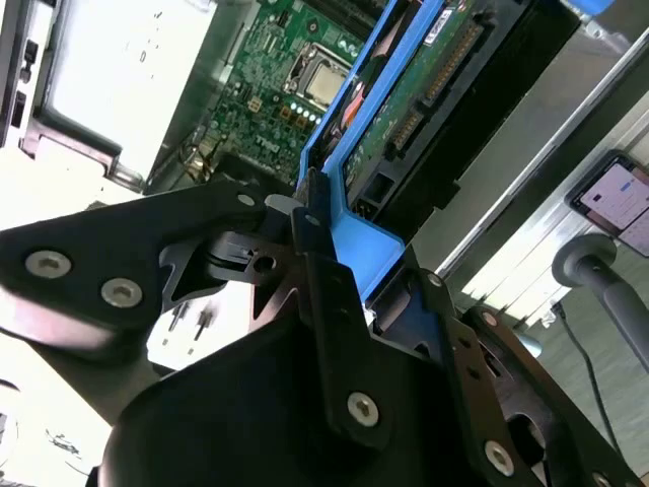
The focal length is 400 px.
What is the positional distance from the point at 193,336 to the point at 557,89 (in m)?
0.532

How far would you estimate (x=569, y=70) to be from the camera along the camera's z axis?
314 millimetres

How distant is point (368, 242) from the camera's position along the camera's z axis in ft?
0.419

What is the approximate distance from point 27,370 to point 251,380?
3.5 centimetres

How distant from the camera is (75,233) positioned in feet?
0.240

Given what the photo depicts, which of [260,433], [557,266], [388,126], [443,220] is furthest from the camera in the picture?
[557,266]

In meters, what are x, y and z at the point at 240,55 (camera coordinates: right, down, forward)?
(-0.079, -0.178, 0.383)

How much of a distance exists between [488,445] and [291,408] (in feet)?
0.115

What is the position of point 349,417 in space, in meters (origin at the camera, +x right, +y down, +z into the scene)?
(0.004, 0.027, 0.062)

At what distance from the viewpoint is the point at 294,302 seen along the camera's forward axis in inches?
3.60

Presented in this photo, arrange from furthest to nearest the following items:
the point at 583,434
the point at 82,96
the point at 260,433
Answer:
1. the point at 82,96
2. the point at 583,434
3. the point at 260,433

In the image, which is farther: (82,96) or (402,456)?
(82,96)

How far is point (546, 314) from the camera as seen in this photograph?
57.7 cm

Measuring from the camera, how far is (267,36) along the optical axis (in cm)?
37.5

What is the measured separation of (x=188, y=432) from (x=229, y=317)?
53.0 centimetres

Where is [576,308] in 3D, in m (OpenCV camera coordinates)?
(1.057, 0.283, 1.661)

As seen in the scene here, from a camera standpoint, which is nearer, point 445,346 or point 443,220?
point 445,346

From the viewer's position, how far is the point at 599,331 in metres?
1.725

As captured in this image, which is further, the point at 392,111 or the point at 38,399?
the point at 392,111

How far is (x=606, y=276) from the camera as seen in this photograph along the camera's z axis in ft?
1.579

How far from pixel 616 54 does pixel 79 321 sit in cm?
33.3

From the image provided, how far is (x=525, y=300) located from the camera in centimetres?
56.4

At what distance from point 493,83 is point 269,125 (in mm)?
330
